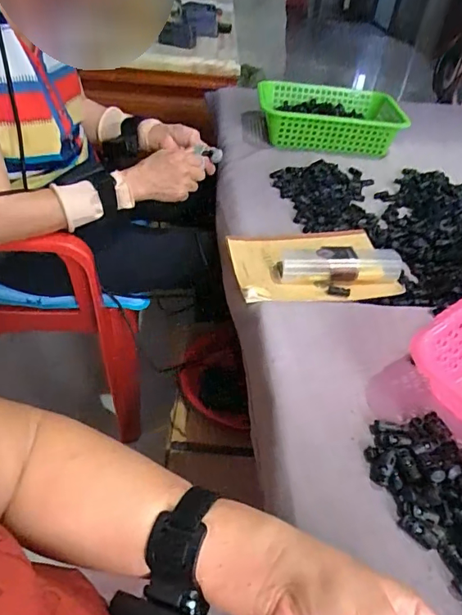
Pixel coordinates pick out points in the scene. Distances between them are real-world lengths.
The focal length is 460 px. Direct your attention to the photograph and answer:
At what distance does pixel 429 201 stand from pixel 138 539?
28.40 inches

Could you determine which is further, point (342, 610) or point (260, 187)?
point (260, 187)

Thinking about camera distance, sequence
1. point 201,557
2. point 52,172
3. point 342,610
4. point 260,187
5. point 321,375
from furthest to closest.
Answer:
point 260,187 → point 52,172 → point 321,375 → point 201,557 → point 342,610

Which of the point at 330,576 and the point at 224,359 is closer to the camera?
the point at 330,576

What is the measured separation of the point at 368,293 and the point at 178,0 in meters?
1.988

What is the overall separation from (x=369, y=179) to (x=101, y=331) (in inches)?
22.27

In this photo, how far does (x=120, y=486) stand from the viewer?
314mm

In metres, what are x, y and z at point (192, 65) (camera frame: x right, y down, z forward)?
(-0.128, -0.801, 1.530)

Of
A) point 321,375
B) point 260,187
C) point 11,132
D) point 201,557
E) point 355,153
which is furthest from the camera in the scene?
point 355,153

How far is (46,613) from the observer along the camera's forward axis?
19.3 centimetres

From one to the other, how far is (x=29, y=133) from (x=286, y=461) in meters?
0.567

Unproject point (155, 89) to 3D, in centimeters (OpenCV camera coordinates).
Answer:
(-27.8, -80.0, 170.0)

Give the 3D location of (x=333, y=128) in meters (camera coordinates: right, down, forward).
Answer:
(0.200, -0.349, 0.904)

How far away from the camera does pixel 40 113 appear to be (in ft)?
2.179

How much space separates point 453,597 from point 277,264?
0.400 metres

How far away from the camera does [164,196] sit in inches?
28.70

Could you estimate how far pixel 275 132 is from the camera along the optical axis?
0.920 metres

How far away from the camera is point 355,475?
15.60 inches

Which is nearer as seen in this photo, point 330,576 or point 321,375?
point 330,576

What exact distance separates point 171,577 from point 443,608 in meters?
0.193

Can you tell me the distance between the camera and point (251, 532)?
300 millimetres

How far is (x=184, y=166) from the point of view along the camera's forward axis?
722 millimetres

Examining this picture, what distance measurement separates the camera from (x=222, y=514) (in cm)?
30.9
